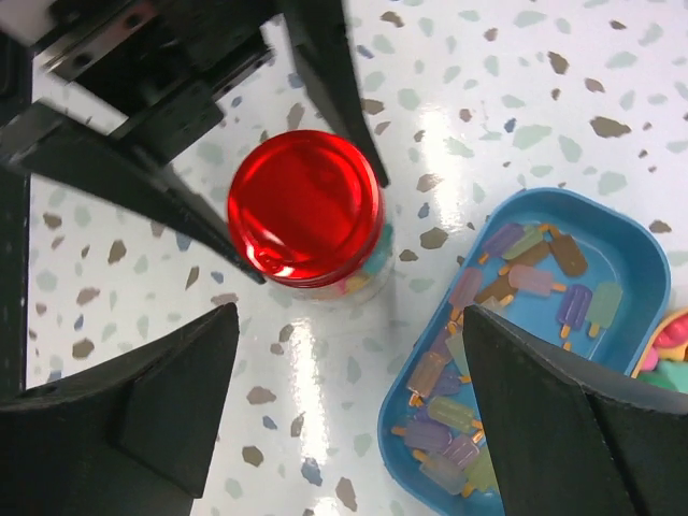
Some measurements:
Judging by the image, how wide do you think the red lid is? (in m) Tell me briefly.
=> Maybe 0.06 m.
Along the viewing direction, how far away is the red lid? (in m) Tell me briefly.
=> Close to 0.17 m.
